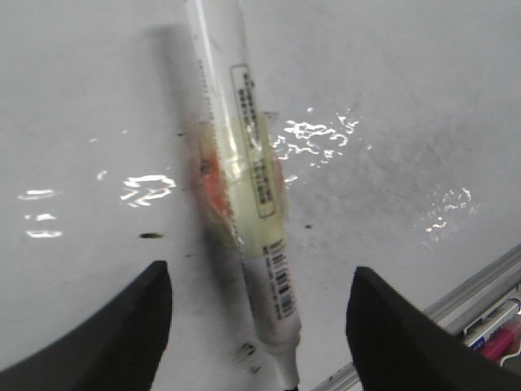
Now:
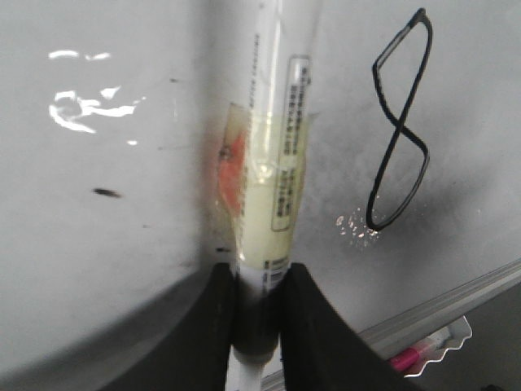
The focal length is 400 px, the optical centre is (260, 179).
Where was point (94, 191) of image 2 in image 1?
[140, 236]
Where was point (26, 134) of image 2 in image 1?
[80, 206]
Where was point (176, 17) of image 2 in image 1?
[167, 86]
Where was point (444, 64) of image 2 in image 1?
[417, 48]
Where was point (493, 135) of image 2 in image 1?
[496, 95]
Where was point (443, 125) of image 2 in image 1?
[437, 101]
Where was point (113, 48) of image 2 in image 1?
[127, 124]
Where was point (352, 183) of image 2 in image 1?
[364, 176]
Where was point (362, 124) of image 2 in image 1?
[355, 122]
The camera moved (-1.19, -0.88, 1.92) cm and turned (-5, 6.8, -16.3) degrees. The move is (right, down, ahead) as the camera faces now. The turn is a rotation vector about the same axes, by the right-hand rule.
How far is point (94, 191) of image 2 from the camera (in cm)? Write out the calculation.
Match in image 1: (140, 236)
Lens distortion: small
With the camera's turn undone = (140, 236) rotated by (5, -6.8, 16.3) degrees = (81, 159)
Shift in y = 159 − 191 = -32 px
Pixels from centre = 159 − 179 = -20 px
Depth = (focal length × move down − pixels from centre × move ahead) ÷ shift = (400 × (-0.88) − (-20) × 1.92) ÷ (-32) = (-352 − (-38.4)) ÷ (-32) = -313.6 ÷ (-32) = 9.8 cm
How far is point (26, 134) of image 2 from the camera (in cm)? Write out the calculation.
Match in image 1: (80, 206)
Lens distortion: small
With the camera's turn undone = (80, 206) rotated by (5, -6.8, 16.3) degrees = (24, 110)
Shift in y = 110 − 134 = -24 px
Pixels from centre = 110 − 179 = -69 px
Depth = (focal length × move down − pixels from centre × move ahead) ÷ shift = (400 × (-0.88) − (-69) × 1.92) ÷ (-24) = (-352 − (-132.48)) ÷ (-24) = -219.52 ÷ (-24) = 9.1 cm
